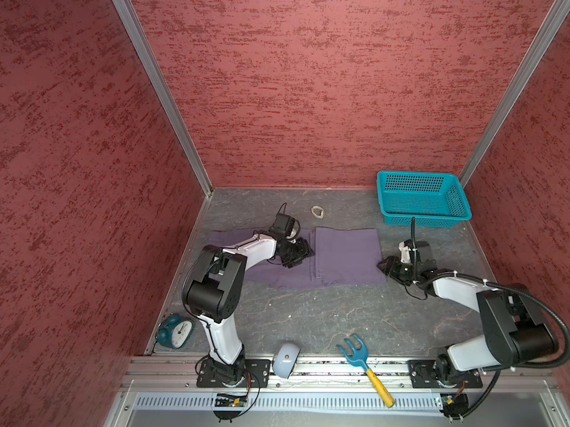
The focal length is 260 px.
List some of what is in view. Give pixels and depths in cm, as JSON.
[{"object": "teal plastic basket", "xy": [438, 200], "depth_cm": 122.9}, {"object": "beige rubber band", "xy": [322, 215], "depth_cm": 111.4}, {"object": "grey computer mouse", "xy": [286, 357], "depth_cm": 69.6}, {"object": "blue toy rake yellow handle", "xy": [359, 357], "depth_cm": 76.7}]
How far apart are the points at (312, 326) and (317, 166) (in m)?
0.664
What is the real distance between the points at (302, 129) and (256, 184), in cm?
39.2
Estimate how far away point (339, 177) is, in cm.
122.2
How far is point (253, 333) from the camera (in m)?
0.827
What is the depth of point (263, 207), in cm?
117.1
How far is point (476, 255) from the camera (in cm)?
104.6
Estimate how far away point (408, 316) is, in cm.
86.9
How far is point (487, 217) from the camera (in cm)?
106.2
